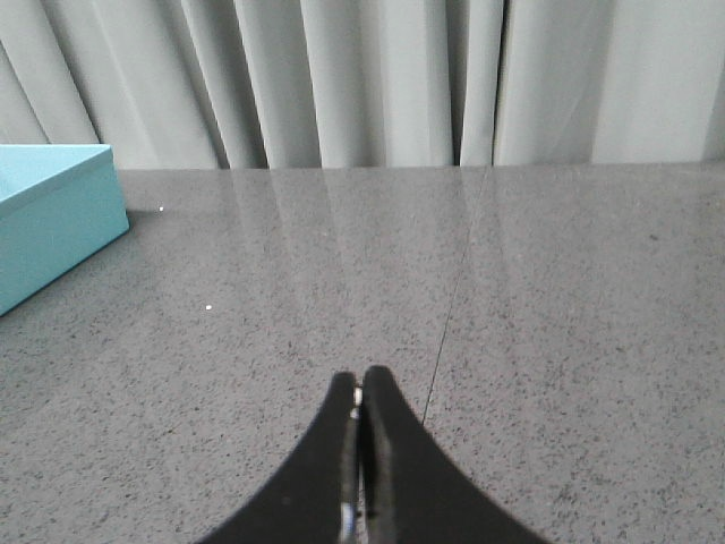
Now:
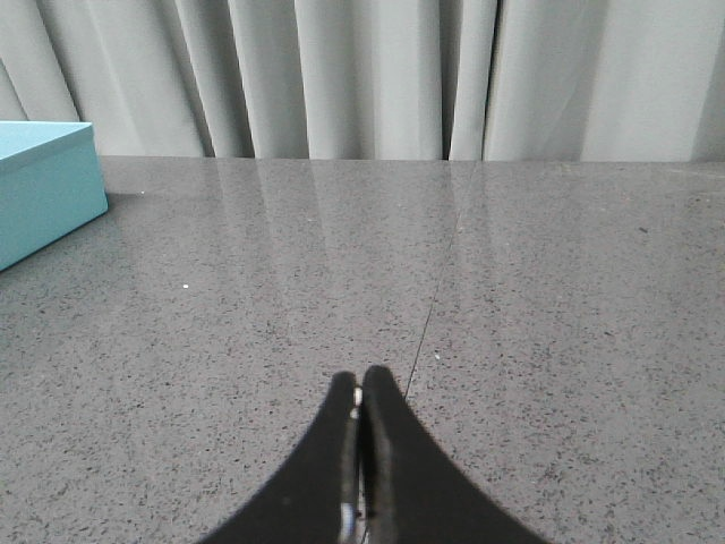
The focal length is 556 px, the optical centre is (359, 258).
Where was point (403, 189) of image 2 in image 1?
[415, 199]
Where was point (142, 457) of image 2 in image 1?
[176, 483]
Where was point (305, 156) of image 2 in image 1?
[317, 166]
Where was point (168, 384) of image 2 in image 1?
[197, 409]
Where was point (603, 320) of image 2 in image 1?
[614, 335]
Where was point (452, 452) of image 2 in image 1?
[470, 475]
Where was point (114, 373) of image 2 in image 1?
[146, 398]
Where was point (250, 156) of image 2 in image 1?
[264, 167]
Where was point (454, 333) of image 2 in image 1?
[470, 352]
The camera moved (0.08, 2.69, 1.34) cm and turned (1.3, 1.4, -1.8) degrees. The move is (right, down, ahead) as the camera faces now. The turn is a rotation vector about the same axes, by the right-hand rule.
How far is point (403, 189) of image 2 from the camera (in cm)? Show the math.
Match in image 1: (415, 199)
Lens distortion: small
With the camera's turn undone = (415, 199) rotated by (-1.3, -1.4, 1.8) degrees = (403, 213)
Shift in y = 213 − 189 = 24 px
Pixels from centre = 213 − 258 = -45 px
Depth = (focal length × move down − pixels from centre × move ahead) / shift = (556 × 2.69 − (-45) × 1.34) / 24 = (1495.64 − (-60.3)) / 24 = 1555.94 / 24 = 64.8 cm
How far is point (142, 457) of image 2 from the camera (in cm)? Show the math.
Match in image 1: (176, 483)
Lens distortion: small
With the camera's turn undone = (176, 483) rotated by (-1.3, -1.4, 1.8) degrees = (152, 494)
Shift in y = 494 − 457 = 37 px
Pixels from centre = 494 − 258 = 236 px
Depth = (focal length × move down − pixels from centre × move ahead) / shift = (556 × 2.69 − 236 × 1.34) / 37 = (1495.64 − 316.24) / 37 = 1179.4 / 37 = 31.9 cm
